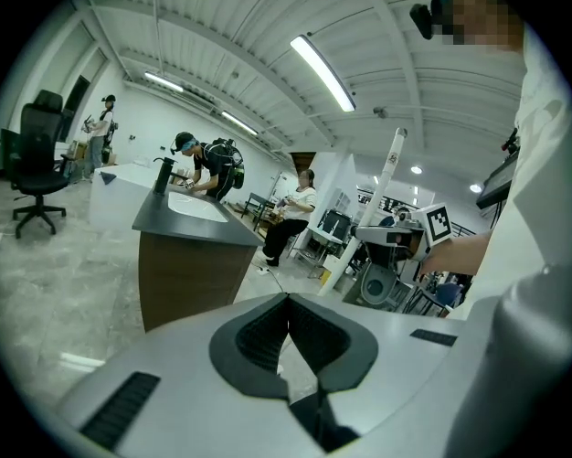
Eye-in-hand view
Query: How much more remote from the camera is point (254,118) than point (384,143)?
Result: 3.3 feet
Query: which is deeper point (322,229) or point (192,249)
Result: point (322,229)
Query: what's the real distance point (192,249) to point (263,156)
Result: 16.5 feet
